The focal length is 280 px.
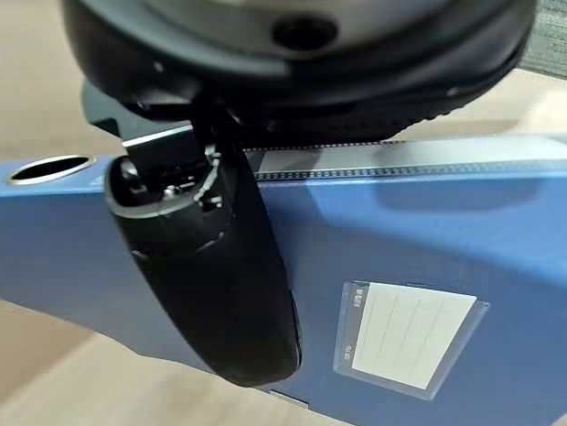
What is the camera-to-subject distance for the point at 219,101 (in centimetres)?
5.3

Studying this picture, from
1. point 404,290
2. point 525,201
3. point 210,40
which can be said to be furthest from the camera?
point 404,290

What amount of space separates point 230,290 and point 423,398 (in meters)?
0.12

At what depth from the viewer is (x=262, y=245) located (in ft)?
0.22

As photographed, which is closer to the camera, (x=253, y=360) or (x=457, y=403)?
(x=253, y=360)

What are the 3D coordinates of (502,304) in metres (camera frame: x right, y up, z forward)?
(0.067, -0.028, 0.085)

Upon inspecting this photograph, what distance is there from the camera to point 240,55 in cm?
4.7

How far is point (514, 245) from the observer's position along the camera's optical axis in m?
0.07

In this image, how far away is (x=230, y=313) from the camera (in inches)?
2.64

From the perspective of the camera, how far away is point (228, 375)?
0.270ft

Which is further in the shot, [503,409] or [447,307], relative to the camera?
[503,409]

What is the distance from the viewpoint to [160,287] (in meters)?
0.06

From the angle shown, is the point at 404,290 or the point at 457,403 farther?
the point at 457,403

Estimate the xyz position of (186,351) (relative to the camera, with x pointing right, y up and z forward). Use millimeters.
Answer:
(-57, -81, 160)

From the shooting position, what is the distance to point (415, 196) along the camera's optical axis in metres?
0.07

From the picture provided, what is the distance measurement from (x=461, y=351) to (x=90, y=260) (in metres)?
0.15

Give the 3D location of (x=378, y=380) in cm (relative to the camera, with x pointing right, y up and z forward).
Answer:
(4.4, -7.7, 12.6)

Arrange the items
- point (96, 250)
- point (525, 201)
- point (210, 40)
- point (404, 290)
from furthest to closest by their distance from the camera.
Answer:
point (96, 250)
point (404, 290)
point (525, 201)
point (210, 40)

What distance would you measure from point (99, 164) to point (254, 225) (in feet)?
0.24

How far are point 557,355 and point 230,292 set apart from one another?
0.384ft

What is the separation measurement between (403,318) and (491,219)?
0.04 m

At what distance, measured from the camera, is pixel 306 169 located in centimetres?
7.5

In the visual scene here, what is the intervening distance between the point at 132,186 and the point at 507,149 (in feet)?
0.29
